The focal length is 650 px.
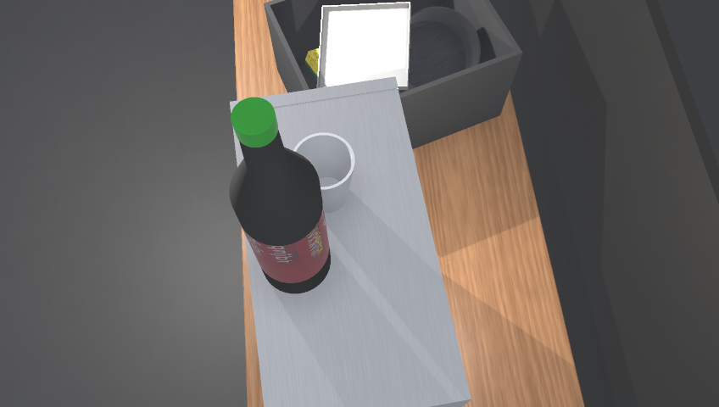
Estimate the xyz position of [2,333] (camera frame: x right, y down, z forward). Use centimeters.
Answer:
(-100.8, 36.8, 183.8)

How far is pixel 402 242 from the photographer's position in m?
0.720

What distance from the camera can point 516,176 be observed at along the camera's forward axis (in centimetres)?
134.1

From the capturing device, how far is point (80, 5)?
2.309m

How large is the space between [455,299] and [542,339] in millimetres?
173

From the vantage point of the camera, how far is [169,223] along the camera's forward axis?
6.461 ft

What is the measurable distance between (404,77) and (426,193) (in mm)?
245

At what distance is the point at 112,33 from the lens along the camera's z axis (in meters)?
2.258

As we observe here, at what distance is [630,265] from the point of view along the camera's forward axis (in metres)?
1.242

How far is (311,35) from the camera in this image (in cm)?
137.7

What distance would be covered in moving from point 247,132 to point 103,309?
1.613 metres

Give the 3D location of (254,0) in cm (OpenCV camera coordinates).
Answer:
(-24.7, -47.9, 153.2)

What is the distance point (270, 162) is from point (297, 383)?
0.285 m

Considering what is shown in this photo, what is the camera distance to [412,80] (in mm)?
1353

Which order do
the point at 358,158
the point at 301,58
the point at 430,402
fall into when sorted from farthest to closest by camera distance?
the point at 301,58, the point at 358,158, the point at 430,402

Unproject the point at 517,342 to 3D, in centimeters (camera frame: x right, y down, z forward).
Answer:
(29.3, 25.7, 120.4)

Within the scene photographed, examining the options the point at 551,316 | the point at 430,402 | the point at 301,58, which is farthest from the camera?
the point at 301,58

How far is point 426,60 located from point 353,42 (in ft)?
0.587

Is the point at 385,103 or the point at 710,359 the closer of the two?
the point at 385,103

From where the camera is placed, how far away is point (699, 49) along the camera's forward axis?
2.211m

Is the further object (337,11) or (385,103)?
(337,11)

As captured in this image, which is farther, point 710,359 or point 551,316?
point 551,316

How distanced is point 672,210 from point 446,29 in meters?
0.579
